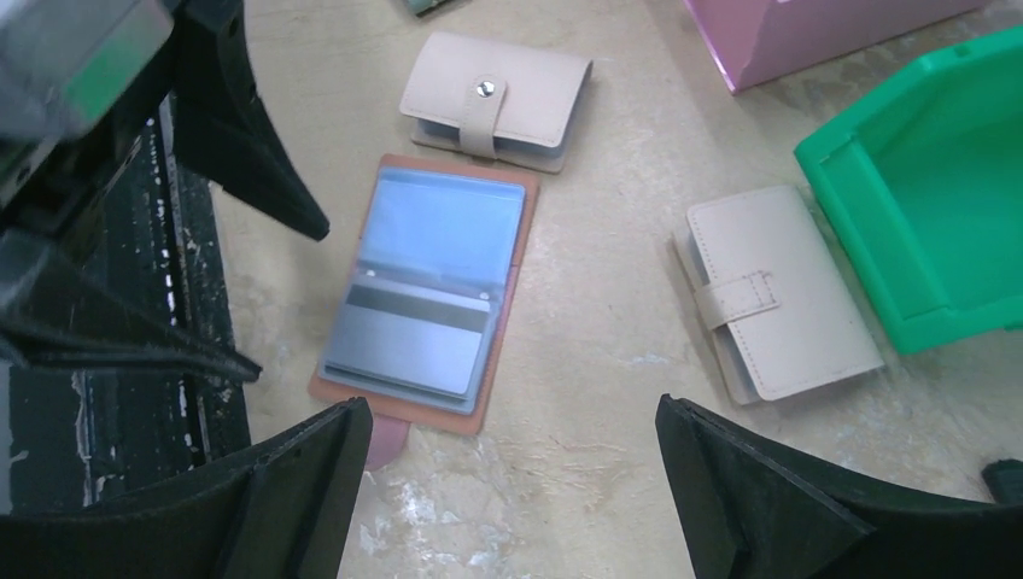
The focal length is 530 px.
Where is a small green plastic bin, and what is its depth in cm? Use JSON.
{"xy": [911, 162], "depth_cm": 29.9}
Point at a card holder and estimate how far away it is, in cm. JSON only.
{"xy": [491, 91], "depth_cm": 31.5}
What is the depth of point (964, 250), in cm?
28.3
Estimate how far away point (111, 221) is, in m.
0.361
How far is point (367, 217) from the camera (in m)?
0.338
